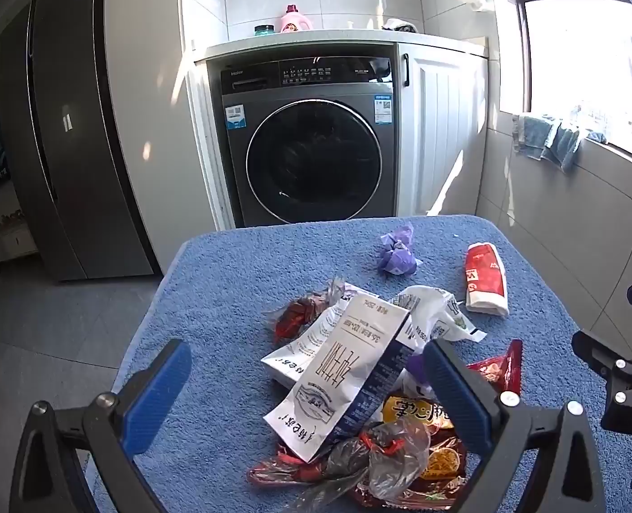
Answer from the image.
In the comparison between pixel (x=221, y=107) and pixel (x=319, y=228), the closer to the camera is pixel (x=319, y=228).
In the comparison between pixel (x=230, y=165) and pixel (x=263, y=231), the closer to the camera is pixel (x=263, y=231).
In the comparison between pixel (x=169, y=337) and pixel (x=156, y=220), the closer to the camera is pixel (x=169, y=337).
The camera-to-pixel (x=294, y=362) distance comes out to 22.8cm.
